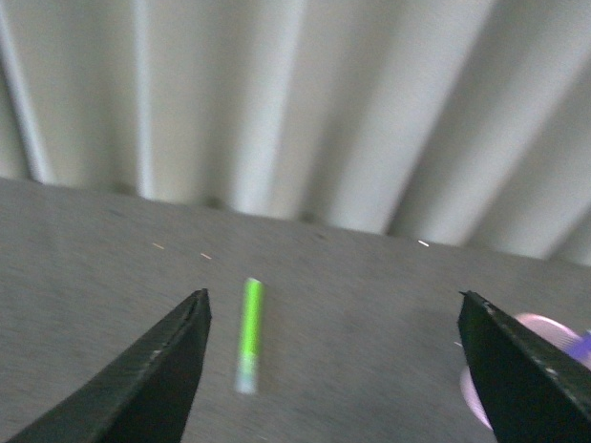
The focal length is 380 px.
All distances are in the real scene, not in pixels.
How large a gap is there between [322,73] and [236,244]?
0.799ft

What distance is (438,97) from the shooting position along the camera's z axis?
476mm

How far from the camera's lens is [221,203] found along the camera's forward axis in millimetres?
564

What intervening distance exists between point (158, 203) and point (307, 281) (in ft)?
0.782

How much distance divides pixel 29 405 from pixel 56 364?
0.038m

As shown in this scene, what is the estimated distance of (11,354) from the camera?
1.104 feet

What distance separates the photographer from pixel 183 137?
1.667 feet

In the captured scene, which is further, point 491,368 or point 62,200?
point 62,200

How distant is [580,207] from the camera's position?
22.93 inches

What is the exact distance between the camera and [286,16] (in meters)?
0.391

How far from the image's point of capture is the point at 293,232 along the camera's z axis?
56.7 cm

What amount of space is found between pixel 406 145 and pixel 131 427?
1.630 ft

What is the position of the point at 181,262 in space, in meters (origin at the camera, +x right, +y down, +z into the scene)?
(-0.139, 0.050, 0.468)

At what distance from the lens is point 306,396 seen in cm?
37.3

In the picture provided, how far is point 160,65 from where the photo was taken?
1.417ft

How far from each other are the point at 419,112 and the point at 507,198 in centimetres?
24.7

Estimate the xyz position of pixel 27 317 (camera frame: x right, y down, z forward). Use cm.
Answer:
(-26.0, 9.3, 36.6)

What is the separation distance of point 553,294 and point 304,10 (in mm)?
569

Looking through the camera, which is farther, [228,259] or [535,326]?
[228,259]

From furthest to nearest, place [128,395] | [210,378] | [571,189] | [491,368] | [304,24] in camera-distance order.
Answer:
[571,189] → [304,24] → [210,378] → [491,368] → [128,395]

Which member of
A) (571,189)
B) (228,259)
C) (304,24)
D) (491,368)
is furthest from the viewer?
(571,189)

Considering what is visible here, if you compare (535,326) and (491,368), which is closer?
(491,368)

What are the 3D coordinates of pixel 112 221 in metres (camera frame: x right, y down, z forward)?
(-0.237, 0.001, 0.491)
